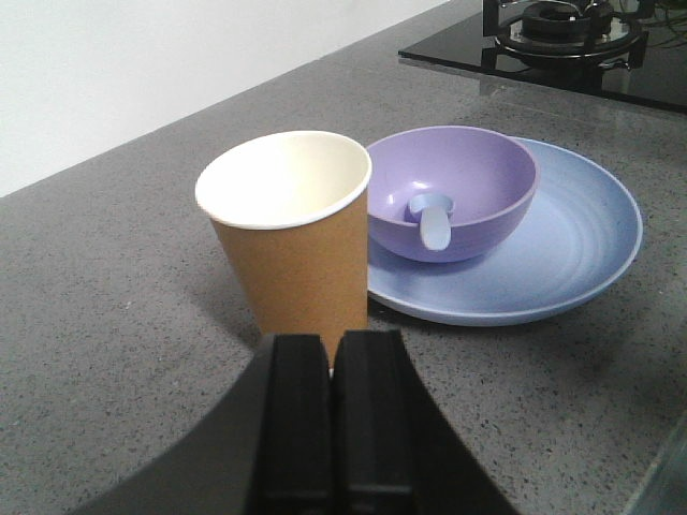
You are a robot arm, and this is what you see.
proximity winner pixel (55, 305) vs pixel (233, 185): pixel (233, 185)
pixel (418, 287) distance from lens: 35.3 cm
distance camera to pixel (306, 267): 25.0 cm
